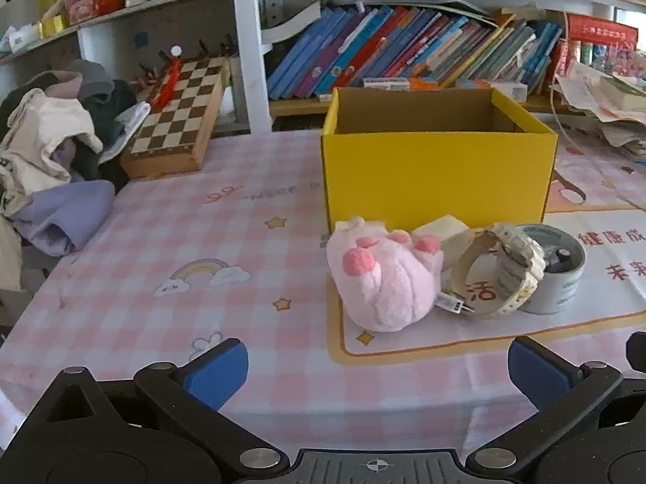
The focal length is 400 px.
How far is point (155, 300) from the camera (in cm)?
34.2
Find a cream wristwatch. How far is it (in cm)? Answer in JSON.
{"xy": [519, 245], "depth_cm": 28.9}
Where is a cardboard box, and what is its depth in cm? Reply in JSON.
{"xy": [406, 158], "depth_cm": 36.3}
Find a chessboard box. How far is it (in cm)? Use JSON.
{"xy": [146, 158], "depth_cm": 55.7}
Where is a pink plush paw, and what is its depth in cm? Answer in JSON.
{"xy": [358, 262], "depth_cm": 27.2}
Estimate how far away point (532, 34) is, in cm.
72.6
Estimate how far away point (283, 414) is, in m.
0.252
